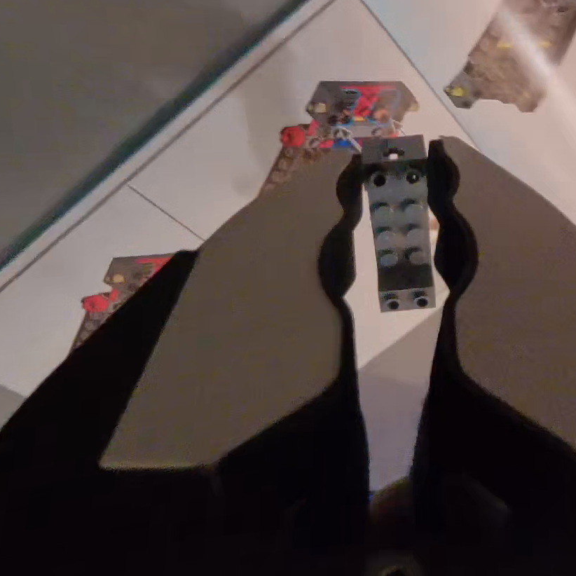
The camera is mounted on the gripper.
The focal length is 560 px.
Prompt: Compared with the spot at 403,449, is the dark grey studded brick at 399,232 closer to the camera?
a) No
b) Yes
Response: b

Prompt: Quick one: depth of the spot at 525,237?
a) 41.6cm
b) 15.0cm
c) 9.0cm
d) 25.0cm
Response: c

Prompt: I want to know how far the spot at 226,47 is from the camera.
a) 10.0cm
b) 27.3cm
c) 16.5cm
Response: c

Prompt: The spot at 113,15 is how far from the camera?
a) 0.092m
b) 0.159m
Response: b

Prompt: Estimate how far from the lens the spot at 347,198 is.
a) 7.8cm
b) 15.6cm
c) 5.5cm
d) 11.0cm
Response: d

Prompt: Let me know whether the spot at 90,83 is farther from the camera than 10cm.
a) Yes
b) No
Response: a

